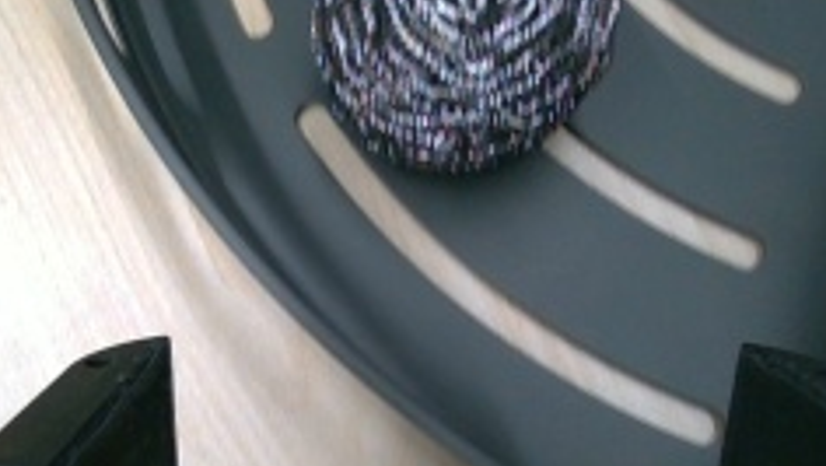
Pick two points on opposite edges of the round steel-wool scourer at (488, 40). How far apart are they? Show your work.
Actual span ≈ 5.7 cm
Edges: (313, 40), (607, 40)
Span in pixels = 607 - 313 = 294 px
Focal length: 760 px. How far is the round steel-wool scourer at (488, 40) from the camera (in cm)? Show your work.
Distance = focal length × actual span / span in pixels = 760 × 5.7 / 294 = 14.7 cm
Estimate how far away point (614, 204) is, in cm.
17.4
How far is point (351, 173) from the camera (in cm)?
17.8
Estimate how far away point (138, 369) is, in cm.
8.7
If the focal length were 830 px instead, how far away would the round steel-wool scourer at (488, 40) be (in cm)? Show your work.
Distance = focal length × actual span / span in pixels = 830 × 5.7 / 294 = 16.1 cm
